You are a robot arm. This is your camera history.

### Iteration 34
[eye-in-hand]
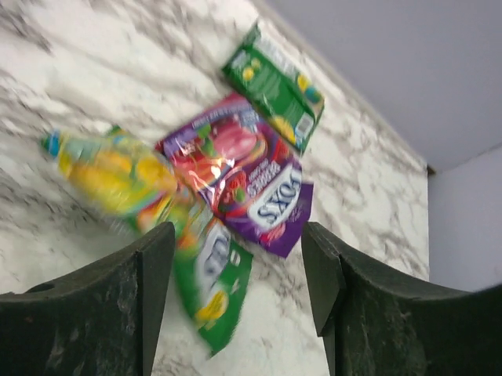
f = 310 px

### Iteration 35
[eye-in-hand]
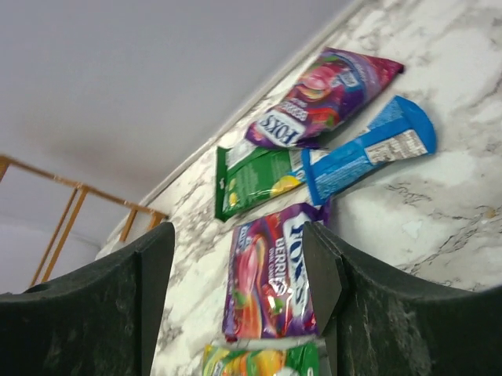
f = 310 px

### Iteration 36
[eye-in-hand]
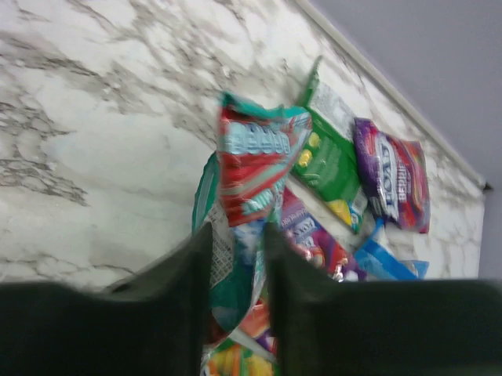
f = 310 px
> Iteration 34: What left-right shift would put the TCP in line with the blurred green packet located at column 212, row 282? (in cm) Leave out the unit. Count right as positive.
-2.3
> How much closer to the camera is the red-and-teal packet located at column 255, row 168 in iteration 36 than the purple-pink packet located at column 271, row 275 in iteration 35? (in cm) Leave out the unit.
17.6
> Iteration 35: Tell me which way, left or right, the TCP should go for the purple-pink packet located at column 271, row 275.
right
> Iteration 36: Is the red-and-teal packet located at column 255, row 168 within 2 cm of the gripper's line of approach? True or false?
false
